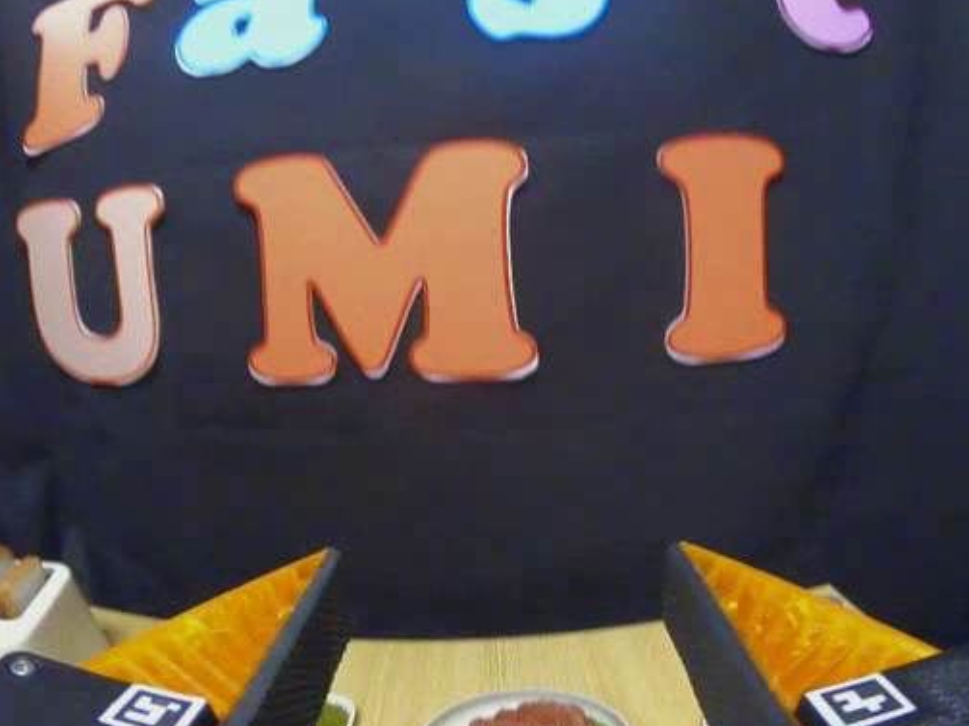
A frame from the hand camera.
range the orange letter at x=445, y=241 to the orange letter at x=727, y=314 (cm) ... 35
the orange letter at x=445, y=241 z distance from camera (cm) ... 72
